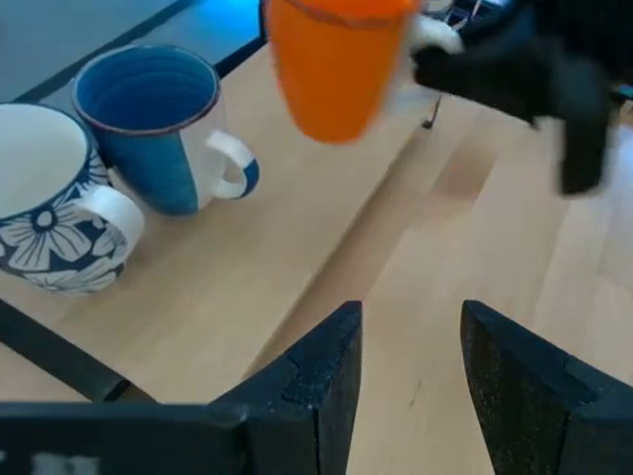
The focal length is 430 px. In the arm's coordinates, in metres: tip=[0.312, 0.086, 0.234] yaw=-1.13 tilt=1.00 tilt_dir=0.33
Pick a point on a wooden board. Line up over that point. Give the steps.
Wooden board: pixel (177, 327)
Going straight down, the gripper lands at: (331, 469)
Gap right in the image ≈ -0.115 m
Gap up in the image ≈ 0.078 m
Image right, in the arm's axes = (cos(yaw), sin(yaw)) = (cos(-1.13), sin(-1.13)) = (0.427, -0.904)
Image up, in the arm's axes = (-sin(yaw), cos(yaw)) = (0.904, 0.427)
Move = gap right × image right + gap up × image up = -0.115 × (0.427, -0.904) + 0.078 × (0.904, 0.427) = (0.021, 0.137) m
New position = tip + move = (0.312, 0.086) + (0.021, 0.137) = (0.333, 0.223) m
Length of the move = √(0.021² + 0.137²) = 0.139 m
Lined up already (within 0.02 m)? 0.139 ≥ 0.02, so no
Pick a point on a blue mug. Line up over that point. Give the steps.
Blue mug: pixel (145, 86)
Going straight down, the gripper lands at: (331, 469)
Gap right in the image ≈ -0.154 m
Gap up in the image ≈ 0.217 m
Image right, in the arm's axes = (cos(yaw), sin(yaw)) = (cos(-1.13), sin(-1.13)) = (0.427, -0.904)
Image up, in the arm's axes = (-sin(yaw), cos(yaw)) = (0.904, 0.427)
Move = gap right × image right + gap up × image up = -0.154 × (0.427, -0.904) + 0.217 × (0.904, 0.427) = (0.130, 0.232) m
New position = tip + move = (0.312, 0.086) + (0.130, 0.232) = (0.442, 0.318) m
Length of the move = √(0.130² + 0.232²) = 0.266 m
Lined up already (within 0.02 m)? 0.266 ≥ 0.02, so no
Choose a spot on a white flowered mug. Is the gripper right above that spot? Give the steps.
White flowered mug: pixel (40, 218)
Going straight down, the gripper lands at: (331, 469)
Gap right in the image ≈ -0.165 m
Gap up in the image ≈ 0.088 m
Image right, in the arm's axes = (cos(yaw), sin(yaw)) = (cos(-1.13), sin(-1.13)) = (0.427, -0.904)
Image up, in the arm's axes = (-sin(yaw), cos(yaw)) = (0.904, 0.427)
Move = gap right × image right + gap up × image up = -0.165 × (0.427, -0.904) + 0.088 × (0.904, 0.427) = (0.009, 0.187) m
New position = tip + move = (0.312, 0.086) + (0.009, 0.187) = (0.321, 0.273) m
Length of the move = √(0.009² + 0.187²) = 0.187 m
Lined up (within 0.02 m)? 0.187 ≥ 0.02, so no
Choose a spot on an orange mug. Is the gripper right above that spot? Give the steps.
Orange mug: pixel (342, 40)
Going straight down, the gripper lands at: (331, 469)
Gap right in the image ≈ -0.022 m, ignoring height (the point only appears right of the landing spot because of the viewpoint)
Gap up in the image ≈ 0.163 m
Image right, in the arm's axes = (cos(yaw), sin(yaw)) = (cos(-1.13), sin(-1.13)) = (0.427, -0.904)
Image up, in the arm's axes = (-sin(yaw), cos(yaw)) = (0.904, 0.427)
Move = gap right × image right + gap up × image up = -0.022 × (0.427, -0.904) + 0.163 × (0.904, 0.427) = (0.138, 0.089) m
New position = tip + move = (0.312, 0.086) + (0.138, 0.089) = (0.450, 0.175) m
Length of the move = √(0.138² + 0.089²) = 0.164 m
Lined up (within 0.02 m)? 0.164 ≥ 0.02, so no
